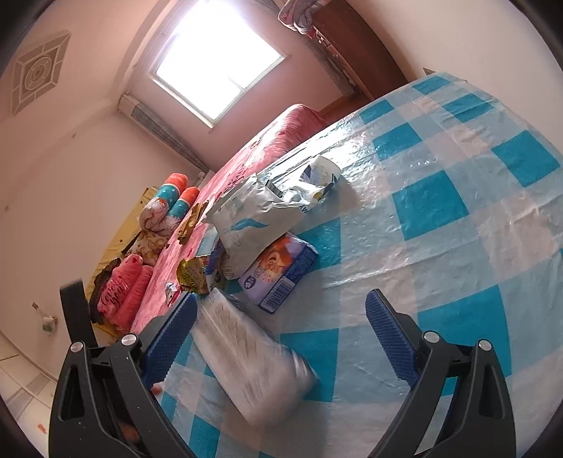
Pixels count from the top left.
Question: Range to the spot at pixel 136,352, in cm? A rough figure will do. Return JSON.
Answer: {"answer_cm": 6}

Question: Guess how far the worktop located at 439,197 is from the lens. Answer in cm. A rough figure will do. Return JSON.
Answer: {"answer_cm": 14}

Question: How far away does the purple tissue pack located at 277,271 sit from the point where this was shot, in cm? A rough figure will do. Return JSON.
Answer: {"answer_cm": 19}

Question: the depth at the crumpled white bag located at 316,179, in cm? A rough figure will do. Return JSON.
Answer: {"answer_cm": 24}

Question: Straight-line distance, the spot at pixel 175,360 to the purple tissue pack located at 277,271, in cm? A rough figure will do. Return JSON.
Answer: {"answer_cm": 25}

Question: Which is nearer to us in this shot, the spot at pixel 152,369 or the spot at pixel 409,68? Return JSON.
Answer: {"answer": "spot at pixel 152,369"}

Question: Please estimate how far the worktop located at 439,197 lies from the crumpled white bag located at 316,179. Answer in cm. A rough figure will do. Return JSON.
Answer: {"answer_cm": 14}

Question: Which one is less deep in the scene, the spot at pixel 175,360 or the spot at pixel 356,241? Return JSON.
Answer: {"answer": "spot at pixel 356,241"}

